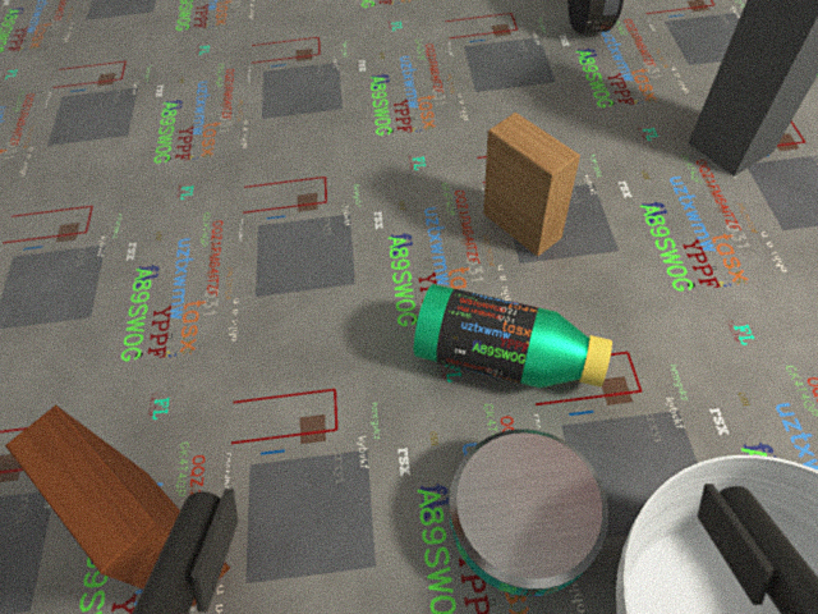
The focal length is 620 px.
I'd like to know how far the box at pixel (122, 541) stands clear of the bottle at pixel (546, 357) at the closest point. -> 16.4 cm
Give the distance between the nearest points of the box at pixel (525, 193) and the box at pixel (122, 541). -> 29.2 cm
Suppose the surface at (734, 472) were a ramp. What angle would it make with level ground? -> 83 degrees
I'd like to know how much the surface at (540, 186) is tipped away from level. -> 90 degrees
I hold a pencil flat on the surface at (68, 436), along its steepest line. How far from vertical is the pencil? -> 89 degrees
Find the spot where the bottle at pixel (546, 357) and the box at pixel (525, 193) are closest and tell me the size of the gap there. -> 6.4 cm
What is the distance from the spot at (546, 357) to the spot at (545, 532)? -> 9.9 cm
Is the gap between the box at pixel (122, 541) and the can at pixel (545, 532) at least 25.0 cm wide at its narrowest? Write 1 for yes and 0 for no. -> 0
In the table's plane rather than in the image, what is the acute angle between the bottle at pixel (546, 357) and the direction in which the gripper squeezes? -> 19 degrees
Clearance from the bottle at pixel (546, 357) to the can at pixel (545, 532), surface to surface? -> 3.3 cm
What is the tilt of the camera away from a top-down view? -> 33 degrees
